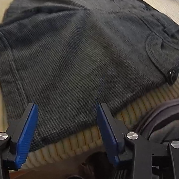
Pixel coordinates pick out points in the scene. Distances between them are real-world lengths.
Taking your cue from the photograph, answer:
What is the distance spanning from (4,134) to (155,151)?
0.08 meters

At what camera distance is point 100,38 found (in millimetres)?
234

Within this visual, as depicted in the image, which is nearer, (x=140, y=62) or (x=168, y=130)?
(x=168, y=130)

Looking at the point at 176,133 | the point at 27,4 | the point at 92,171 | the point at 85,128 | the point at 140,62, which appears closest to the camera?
the point at 176,133

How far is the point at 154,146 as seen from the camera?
0.260 feet

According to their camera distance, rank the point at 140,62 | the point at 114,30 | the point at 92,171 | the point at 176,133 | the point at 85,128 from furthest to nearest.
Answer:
the point at 92,171, the point at 114,30, the point at 140,62, the point at 85,128, the point at 176,133

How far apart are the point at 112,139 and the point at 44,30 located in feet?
0.74

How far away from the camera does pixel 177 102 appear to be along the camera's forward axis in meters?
0.15

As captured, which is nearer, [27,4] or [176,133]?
[176,133]

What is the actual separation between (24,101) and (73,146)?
8.0 cm

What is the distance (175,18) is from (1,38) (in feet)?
1.42

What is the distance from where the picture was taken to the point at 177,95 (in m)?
0.20

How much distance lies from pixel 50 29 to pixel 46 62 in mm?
75

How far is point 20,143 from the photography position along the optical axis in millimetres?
73

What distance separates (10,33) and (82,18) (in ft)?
0.44

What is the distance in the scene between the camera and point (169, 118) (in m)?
0.14

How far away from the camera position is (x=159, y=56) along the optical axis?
0.714 feet

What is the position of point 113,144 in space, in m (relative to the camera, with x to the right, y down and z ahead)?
(0.013, 0.030, 0.080)

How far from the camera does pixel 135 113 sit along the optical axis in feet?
0.62

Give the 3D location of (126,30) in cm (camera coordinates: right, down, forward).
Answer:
(6.8, -10.2, 25.3)

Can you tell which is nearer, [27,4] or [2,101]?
[2,101]

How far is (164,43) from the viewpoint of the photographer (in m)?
0.25

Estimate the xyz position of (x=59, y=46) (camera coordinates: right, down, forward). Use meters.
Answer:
(-0.046, -0.066, 0.225)
